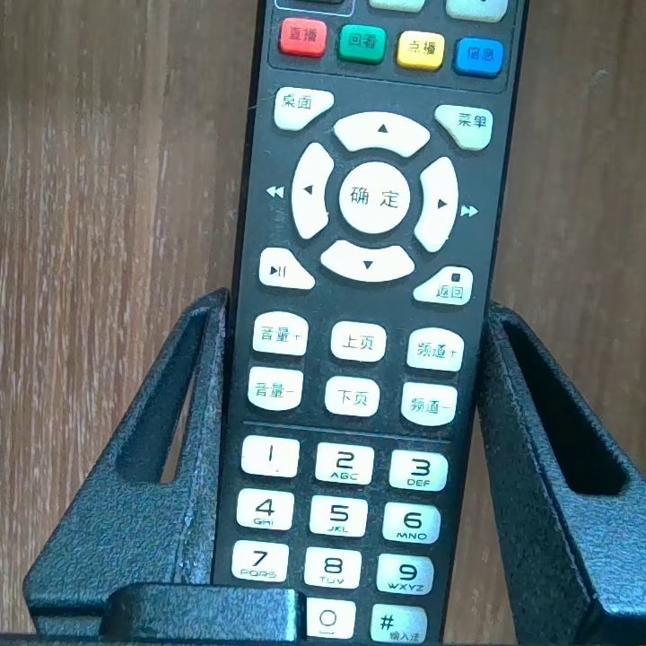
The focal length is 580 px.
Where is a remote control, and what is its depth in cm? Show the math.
Location: (384, 86)
Opposite edges: (233, 301), (481, 326)
Span in pixels = √((481 − 233)² + (326 − 301)²) = 249 px
Real span ≈ 4.6 cm
Depth = focal length × real span / span in pixels = 580 × 4.6 / 249 = 10.7 cm
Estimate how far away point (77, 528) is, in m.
0.071
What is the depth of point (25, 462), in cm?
16.5
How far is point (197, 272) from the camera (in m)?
0.152
